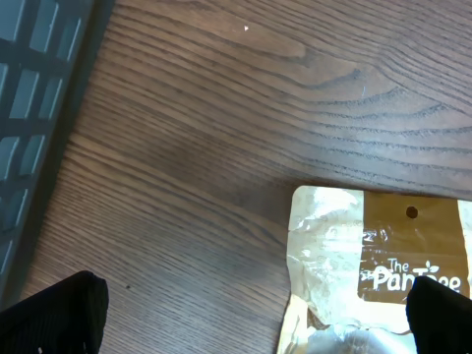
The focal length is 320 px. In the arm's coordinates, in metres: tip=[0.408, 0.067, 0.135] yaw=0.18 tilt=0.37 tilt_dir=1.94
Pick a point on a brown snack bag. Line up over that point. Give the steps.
Brown snack bag: pixel (373, 239)
Going straight down, the gripper lands at: (265, 205)
Gap right in the image ~ 0.065 m
Gap up in the image ~ -0.011 m
Image right, in the arm's axes = (cos(yaw), sin(yaw)) = (cos(0.18), sin(0.18)) = (0.984, 0.179)
Image up, in the arm's axes = (-sin(yaw), cos(yaw)) = (-0.179, 0.984)
Move = gap right * image right + gap up * image up = 0.065 * (0.984, 0.179) + (-0.011) * (-0.179, 0.984) = (0.066, 0.001) m
Goal = tip + move = (0.408, 0.067) + (0.066, 0.001) = (0.474, 0.068) m
Distance to move = sqrt(0.066**2 + 0.001**2) = 0.066 m
Lined up before moving (within 0.02 m)? 0.066 >= 0.02, so no
